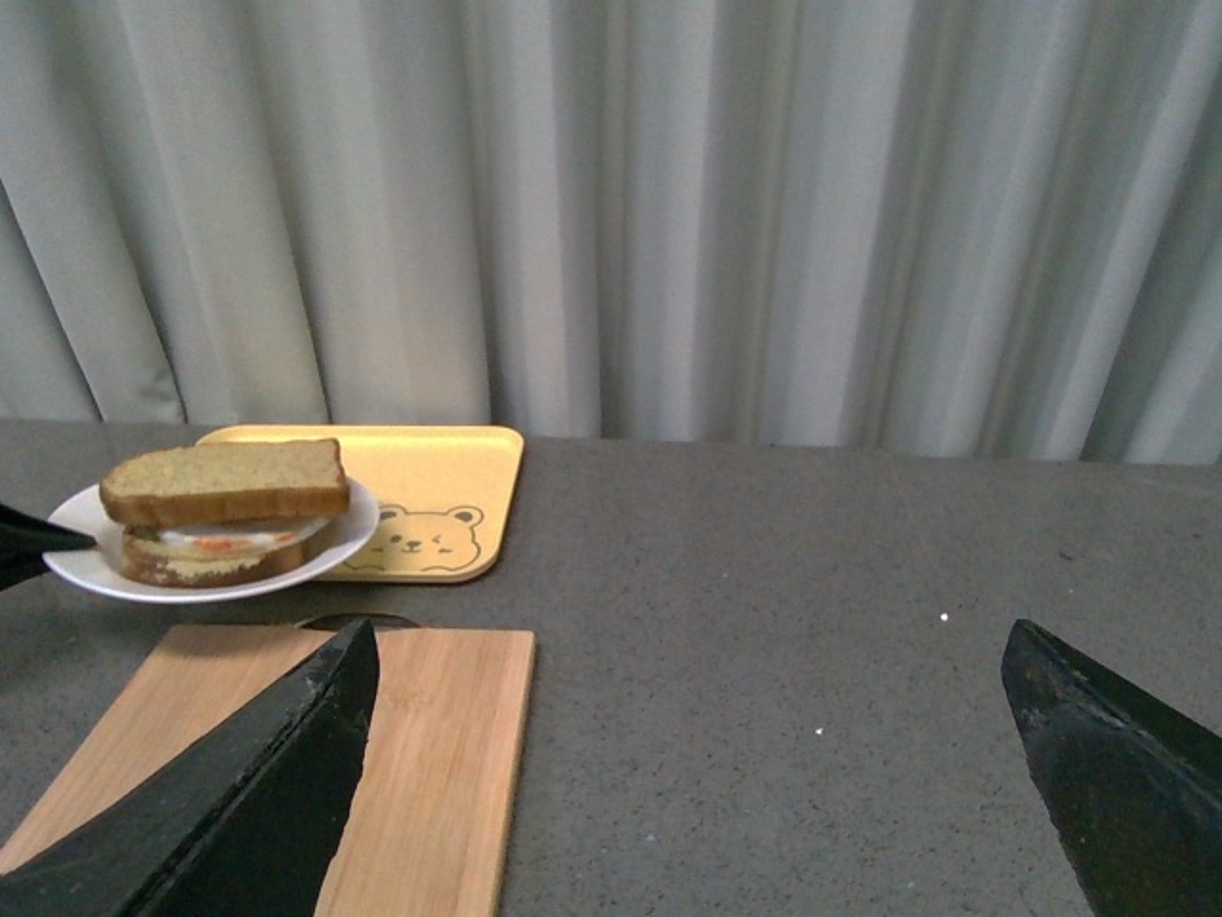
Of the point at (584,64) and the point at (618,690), the point at (618,690) is lower.
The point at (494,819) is 0.018m above the table.
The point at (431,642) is 0.019m above the table.
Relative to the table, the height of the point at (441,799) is 0.018m.
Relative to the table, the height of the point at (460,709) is 0.018m.
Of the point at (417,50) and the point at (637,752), the point at (637,752) is lower.
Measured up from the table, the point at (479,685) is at 0.019m.
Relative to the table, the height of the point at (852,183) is 0.246m.
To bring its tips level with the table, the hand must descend 0.275m.
